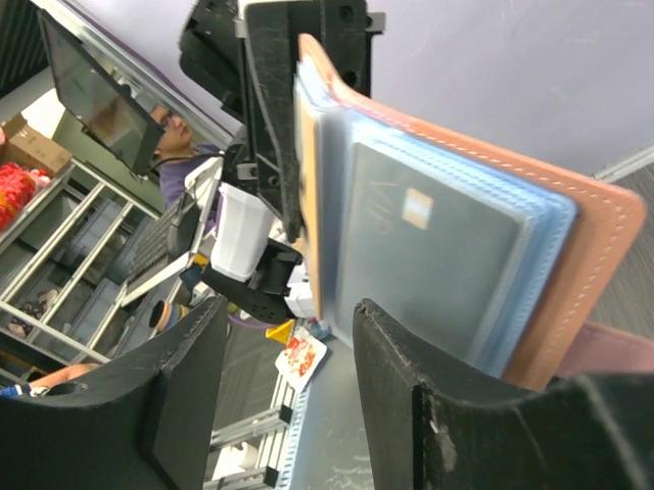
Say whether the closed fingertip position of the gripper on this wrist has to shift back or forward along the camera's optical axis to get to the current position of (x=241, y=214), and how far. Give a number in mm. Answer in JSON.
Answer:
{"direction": "forward", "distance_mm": 301}

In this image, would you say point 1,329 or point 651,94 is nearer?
point 651,94

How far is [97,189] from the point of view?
3897 millimetres

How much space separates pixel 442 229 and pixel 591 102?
2.121 feet

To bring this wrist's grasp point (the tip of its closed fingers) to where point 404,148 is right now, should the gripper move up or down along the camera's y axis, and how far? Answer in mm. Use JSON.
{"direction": "up", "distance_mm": 45}

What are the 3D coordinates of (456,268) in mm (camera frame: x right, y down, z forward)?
(33, 6, 116)

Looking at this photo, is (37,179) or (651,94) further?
(37,179)

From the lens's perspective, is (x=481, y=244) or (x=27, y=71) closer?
(x=481, y=244)

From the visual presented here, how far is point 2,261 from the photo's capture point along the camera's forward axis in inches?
131.65

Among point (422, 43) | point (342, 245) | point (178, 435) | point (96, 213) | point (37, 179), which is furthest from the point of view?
point (96, 213)

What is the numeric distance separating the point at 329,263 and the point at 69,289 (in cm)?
389.8

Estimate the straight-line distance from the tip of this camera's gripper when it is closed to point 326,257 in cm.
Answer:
2.8

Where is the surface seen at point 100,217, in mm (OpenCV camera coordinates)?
(-2066, -247, 3885)

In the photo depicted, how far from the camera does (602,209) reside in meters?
0.091

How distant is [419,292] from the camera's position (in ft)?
0.431

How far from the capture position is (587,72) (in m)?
0.608

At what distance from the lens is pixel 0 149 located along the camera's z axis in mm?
3529

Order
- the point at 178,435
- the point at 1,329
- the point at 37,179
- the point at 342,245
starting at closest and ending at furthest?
1. the point at 178,435
2. the point at 342,245
3. the point at 1,329
4. the point at 37,179

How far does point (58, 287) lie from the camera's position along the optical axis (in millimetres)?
3492

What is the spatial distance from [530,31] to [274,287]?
1.518ft

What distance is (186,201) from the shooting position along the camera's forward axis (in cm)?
76.6

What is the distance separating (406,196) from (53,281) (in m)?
4.088

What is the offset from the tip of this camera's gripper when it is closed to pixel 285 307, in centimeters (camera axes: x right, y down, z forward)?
(-4.0, 6.0, 41.0)

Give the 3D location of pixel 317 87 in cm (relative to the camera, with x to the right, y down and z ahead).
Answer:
(-0.4, -5.5, 15.4)

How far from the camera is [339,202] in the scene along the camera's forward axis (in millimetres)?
152

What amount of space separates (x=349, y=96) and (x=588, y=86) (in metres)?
0.615

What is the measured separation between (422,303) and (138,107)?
561 mm
